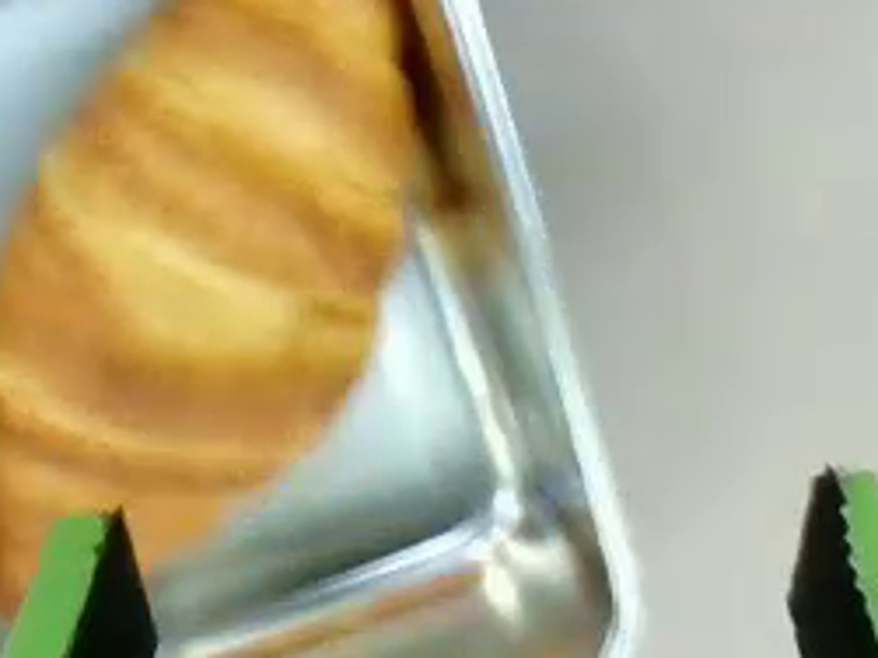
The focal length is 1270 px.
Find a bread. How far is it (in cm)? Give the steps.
Pixel: (183, 295)
Endpoints: (29, 195), (370, 350)
Size in pixels = √((370 − 29)² + (350 − 195)²) = 375 px
Actual size ≈ 6.3 cm
Depth = focal length × actual size ÷ size in pixels = 1270 × 6.3 ÷ 375 = 21.3 cm
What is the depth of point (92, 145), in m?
0.201
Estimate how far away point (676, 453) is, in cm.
27.5
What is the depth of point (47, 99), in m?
0.231
